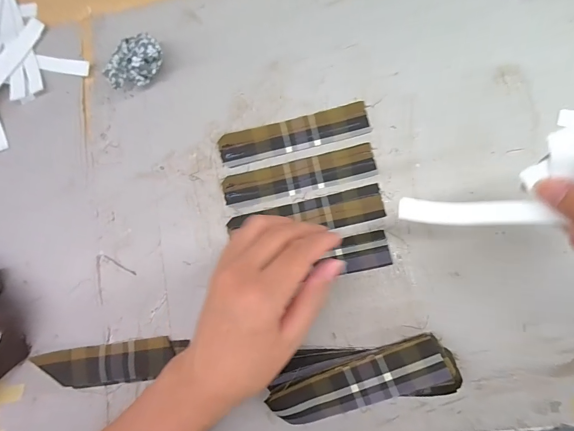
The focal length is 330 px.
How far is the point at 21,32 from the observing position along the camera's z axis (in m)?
0.346

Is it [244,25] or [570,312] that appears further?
[244,25]

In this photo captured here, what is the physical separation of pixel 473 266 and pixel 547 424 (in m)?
0.130

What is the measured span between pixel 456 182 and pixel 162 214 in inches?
10.67

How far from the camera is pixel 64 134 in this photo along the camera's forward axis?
1.074 feet

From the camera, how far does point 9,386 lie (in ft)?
0.953

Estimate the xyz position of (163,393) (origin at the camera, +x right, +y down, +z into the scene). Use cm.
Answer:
(-7.9, 11.4, 20.4)

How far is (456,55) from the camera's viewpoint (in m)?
0.314

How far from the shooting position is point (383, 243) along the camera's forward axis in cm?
29.4

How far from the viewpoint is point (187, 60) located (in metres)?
0.333

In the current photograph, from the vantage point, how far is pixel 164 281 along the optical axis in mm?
300

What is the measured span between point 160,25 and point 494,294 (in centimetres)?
40.3

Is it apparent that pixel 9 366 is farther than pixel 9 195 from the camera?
No

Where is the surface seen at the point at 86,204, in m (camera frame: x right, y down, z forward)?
(-0.197, -0.010, 0.315)

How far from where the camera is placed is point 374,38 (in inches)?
12.85

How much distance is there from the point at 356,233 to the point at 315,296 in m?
0.101

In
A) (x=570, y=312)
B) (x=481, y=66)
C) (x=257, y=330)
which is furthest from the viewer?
(x=481, y=66)

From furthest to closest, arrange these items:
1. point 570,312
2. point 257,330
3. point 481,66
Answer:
point 481,66
point 570,312
point 257,330

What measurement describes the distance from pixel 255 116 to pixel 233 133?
2.8cm

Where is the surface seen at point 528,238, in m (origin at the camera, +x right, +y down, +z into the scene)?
(0.200, 0.020, 0.282)

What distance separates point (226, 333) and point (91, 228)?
206 mm

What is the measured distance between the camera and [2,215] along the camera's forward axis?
0.320m
